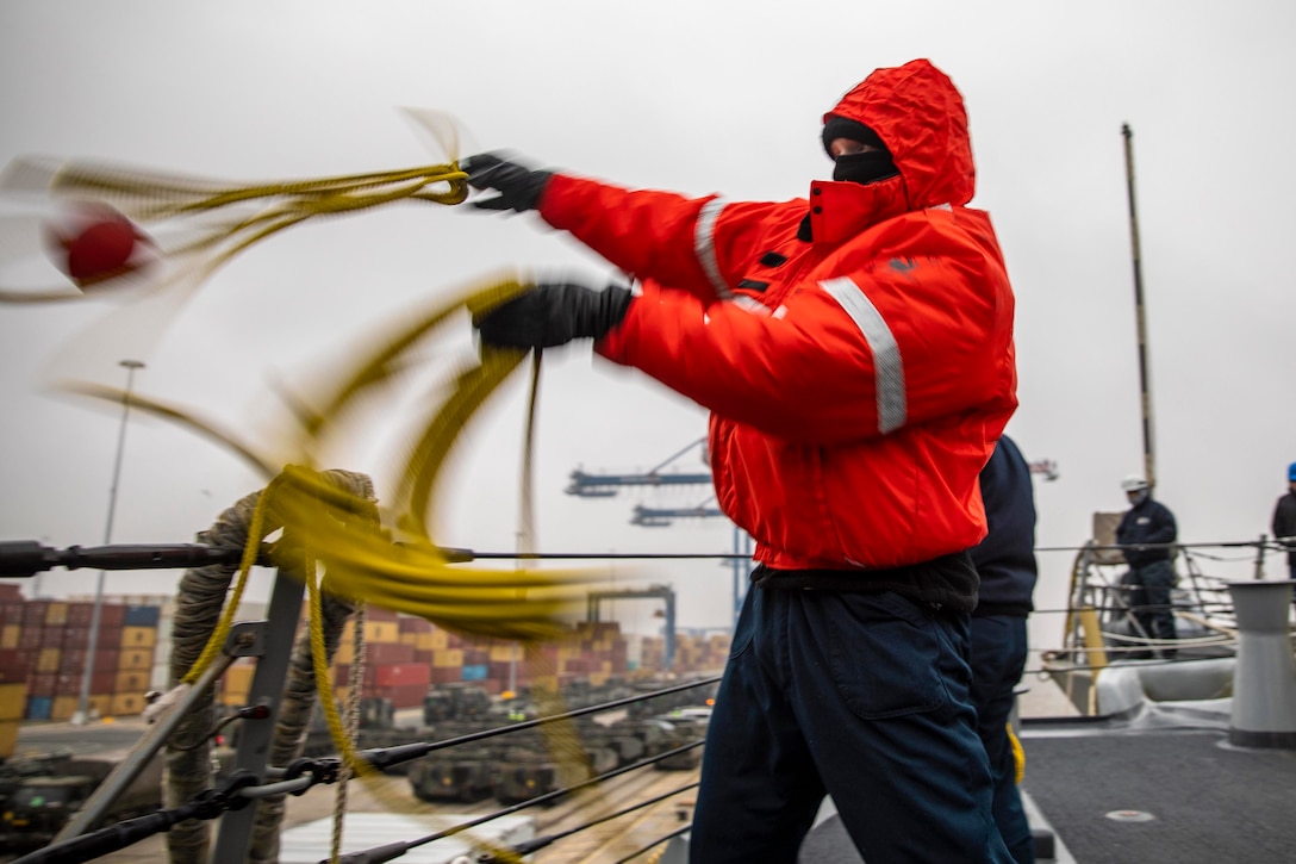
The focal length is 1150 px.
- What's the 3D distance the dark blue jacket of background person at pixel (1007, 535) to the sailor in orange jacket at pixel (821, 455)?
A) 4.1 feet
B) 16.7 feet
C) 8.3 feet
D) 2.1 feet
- A
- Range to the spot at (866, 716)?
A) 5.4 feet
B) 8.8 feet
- A
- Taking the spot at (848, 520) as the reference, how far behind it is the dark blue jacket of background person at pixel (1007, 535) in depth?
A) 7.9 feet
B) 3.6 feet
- B
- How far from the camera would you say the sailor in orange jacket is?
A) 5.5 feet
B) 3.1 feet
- A
